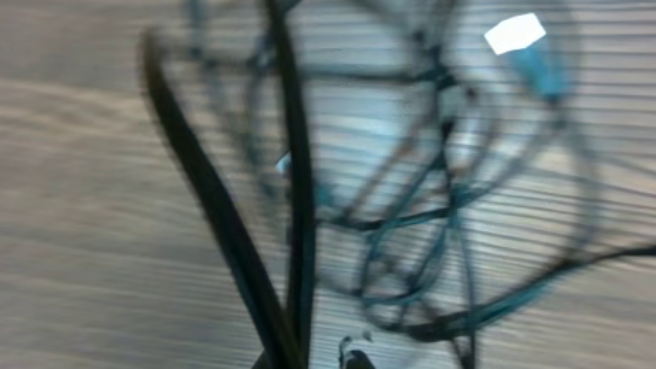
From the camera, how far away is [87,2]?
0.738 feet

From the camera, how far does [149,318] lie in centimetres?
23.1

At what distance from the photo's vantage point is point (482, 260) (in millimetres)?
235

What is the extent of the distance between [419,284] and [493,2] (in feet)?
0.476

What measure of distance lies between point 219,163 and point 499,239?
146mm

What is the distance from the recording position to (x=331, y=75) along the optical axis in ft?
0.754

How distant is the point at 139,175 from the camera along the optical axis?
228 mm

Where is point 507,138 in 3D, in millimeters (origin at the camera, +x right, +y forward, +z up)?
(90, 234, 23)

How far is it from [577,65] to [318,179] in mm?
141

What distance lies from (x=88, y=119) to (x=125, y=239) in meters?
0.061

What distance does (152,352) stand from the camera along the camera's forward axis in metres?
0.231

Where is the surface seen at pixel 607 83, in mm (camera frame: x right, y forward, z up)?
(140, 235, 51)

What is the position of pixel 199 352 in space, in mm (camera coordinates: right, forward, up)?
(-66, 232, -87)

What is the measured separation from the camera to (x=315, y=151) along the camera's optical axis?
231 millimetres

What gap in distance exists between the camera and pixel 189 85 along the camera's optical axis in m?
0.227

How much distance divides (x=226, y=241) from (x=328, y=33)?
0.115m

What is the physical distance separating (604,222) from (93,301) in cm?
26.5

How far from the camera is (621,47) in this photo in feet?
0.768
